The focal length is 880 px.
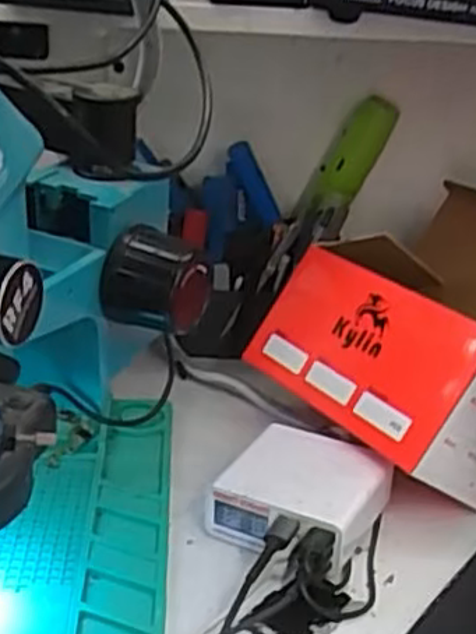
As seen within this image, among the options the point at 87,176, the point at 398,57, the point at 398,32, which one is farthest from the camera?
the point at 398,57

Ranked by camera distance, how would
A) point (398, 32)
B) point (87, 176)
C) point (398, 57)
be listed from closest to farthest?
point (87, 176) < point (398, 32) < point (398, 57)

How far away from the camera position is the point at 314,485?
0.508 meters

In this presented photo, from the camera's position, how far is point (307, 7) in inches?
21.09

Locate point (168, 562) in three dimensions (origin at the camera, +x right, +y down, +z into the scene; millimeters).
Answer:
(-41, 143, 502)

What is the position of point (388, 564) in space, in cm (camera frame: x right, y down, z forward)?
(8.8, 14.5, 50.7)

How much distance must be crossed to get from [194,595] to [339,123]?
44.1 cm

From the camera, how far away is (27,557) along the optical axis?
490 mm

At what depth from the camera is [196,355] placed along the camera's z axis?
0.741 m

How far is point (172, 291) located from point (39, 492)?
7.58 inches

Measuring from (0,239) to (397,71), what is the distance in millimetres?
455

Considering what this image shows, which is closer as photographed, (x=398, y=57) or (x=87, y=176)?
(x=87, y=176)

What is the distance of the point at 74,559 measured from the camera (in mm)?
487

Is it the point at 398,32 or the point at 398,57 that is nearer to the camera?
the point at 398,32

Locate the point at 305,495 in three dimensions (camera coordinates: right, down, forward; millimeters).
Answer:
(38, 102, 500)

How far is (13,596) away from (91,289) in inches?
6.76

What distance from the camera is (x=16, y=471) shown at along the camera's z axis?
40.3cm

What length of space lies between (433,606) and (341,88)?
1.380ft

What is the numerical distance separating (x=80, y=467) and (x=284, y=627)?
0.632 feet

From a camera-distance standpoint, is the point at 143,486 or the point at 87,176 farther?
the point at 143,486

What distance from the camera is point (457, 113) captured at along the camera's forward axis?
740 millimetres

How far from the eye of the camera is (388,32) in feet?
1.790

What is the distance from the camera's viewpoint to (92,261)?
43.6cm
